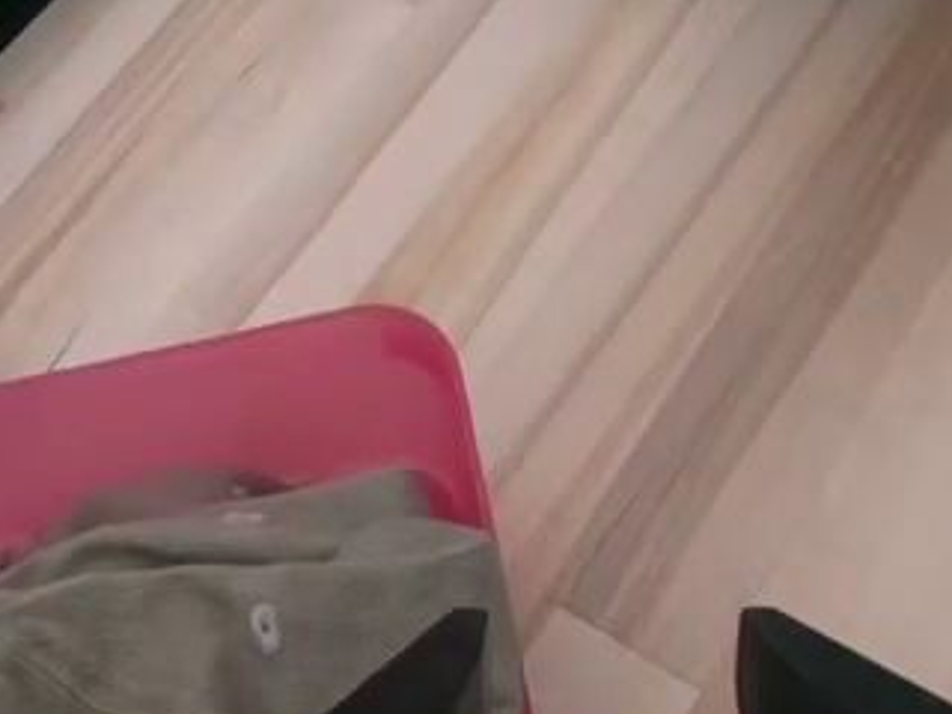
**Determine whether the gripper is lined up with the tan cap near (81, 661) to a tolerance of 4 centimeters. Write 1 for yes and 0 for no.**
0

**How far away along the pointing direction is the tan cap near (81, 661) from the gripper fingertips (centimetres)?**
5.3

